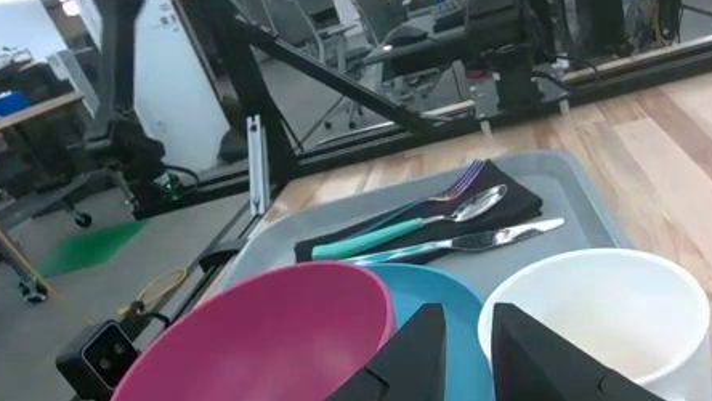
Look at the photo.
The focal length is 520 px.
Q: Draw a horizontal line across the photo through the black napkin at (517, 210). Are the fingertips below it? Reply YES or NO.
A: YES
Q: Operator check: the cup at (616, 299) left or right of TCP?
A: right
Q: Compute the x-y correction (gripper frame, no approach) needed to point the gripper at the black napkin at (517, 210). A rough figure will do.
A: right by 3 inches and down by 4 inches
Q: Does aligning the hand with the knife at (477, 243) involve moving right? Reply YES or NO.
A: YES
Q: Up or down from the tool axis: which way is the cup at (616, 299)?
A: down
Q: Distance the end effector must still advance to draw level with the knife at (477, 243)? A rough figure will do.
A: 13 inches
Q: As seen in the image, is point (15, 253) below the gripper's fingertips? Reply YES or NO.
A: NO
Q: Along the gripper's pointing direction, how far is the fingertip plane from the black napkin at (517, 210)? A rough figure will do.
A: 14 inches
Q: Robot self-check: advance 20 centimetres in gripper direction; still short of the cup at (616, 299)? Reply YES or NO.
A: NO
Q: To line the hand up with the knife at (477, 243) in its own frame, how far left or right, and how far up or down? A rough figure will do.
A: right by 2 inches and down by 5 inches
